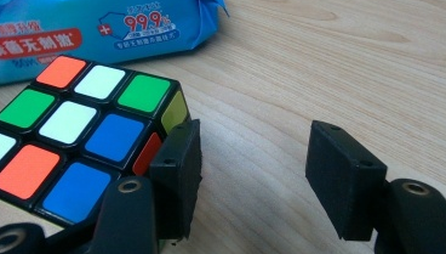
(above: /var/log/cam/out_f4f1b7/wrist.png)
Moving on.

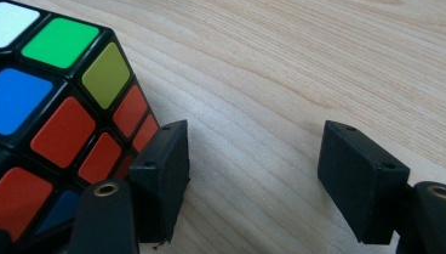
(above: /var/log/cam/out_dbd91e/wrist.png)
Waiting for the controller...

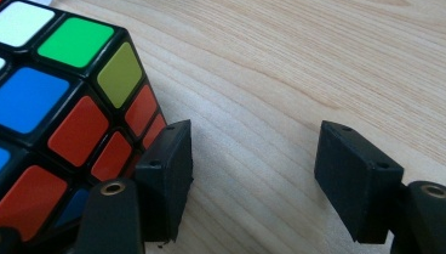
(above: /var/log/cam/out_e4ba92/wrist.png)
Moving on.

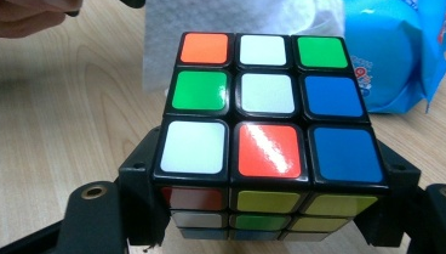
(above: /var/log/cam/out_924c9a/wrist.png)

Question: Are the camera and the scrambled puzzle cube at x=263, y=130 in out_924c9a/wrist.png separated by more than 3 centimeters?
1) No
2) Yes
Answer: 2

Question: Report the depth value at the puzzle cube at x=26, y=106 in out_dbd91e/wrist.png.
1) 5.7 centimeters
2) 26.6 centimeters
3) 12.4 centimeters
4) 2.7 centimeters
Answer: 1

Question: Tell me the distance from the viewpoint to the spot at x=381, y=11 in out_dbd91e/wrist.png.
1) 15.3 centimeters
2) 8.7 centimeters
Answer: 1

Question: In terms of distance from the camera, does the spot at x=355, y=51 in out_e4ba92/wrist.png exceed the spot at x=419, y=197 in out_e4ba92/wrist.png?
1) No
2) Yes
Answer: 2

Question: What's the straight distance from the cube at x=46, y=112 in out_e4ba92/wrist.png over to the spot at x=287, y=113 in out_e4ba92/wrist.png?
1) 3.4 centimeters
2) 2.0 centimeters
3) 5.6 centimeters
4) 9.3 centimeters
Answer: 4

